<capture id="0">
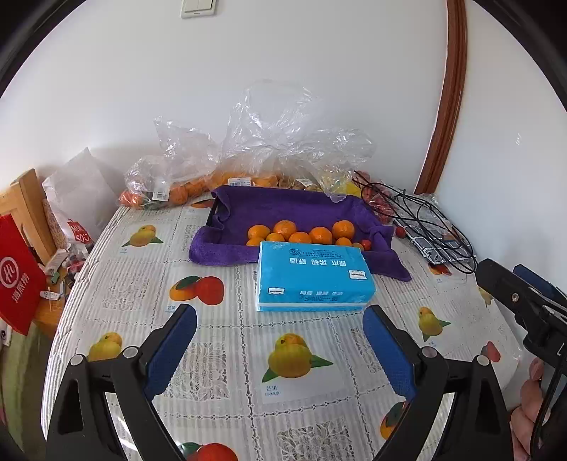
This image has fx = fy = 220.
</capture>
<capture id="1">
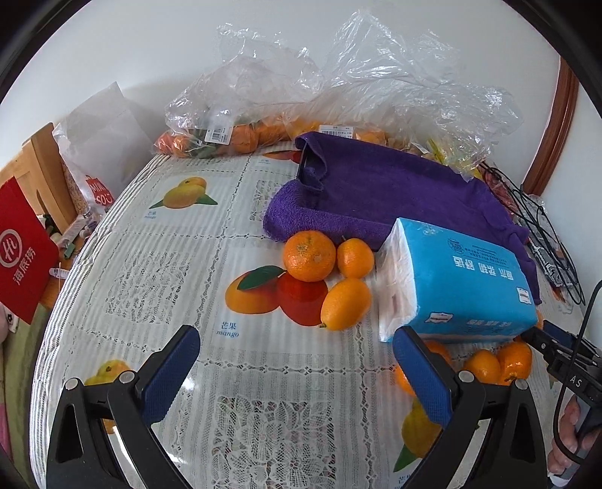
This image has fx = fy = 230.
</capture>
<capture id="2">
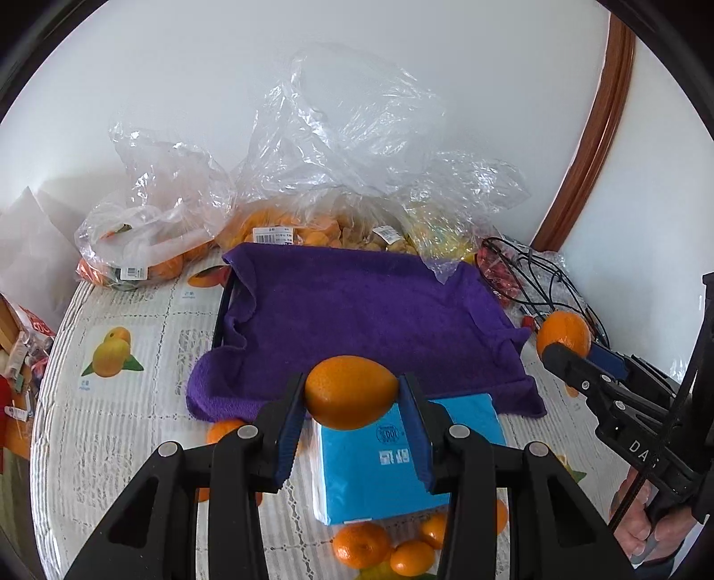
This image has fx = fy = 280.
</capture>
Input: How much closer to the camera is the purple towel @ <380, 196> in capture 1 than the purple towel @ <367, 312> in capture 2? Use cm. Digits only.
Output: 4.6
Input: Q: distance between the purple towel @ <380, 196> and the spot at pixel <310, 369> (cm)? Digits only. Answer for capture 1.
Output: 22.8
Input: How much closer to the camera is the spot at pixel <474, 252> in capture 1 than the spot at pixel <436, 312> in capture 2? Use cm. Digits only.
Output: 20.3
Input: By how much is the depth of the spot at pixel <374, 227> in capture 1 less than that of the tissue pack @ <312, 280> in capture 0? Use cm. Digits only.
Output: 7.3
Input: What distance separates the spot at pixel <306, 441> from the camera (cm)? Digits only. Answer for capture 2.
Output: 21.4
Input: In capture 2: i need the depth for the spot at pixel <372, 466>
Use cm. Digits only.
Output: 15.7
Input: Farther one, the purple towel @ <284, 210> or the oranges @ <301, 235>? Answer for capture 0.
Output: purple towel
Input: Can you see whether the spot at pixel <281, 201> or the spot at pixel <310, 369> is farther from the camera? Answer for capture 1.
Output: spot at pixel <281, 201>
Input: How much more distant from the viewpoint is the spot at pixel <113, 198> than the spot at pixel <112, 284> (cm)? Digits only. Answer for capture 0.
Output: 19.6
